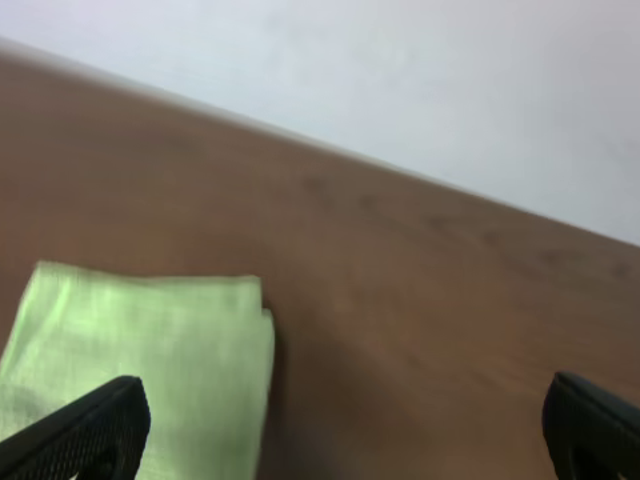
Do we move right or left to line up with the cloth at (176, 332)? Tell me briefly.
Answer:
Confirmed: left.
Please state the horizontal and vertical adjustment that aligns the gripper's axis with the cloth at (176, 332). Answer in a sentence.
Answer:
The gripper should go 4.6 inches left and 5.0 inches down.
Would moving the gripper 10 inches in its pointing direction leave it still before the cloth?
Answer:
No
